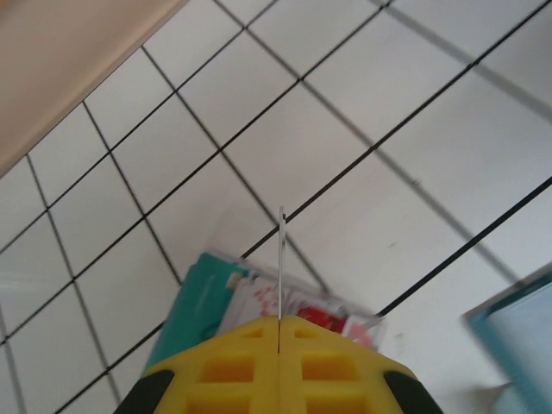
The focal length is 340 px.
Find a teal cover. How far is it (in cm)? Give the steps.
Pixel: (200, 305)
Edges: (171, 307), (216, 329)
Span in the image = sqrt((216 - 171)**2 + (329 - 307)**2) = 50 px
Real span ~ 3.2 cm
Depth = focal length * real span / span in the image = 340 * 3.2 / 50 = 21.8 cm
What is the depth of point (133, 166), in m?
0.358
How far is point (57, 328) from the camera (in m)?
0.332
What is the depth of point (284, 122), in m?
0.309
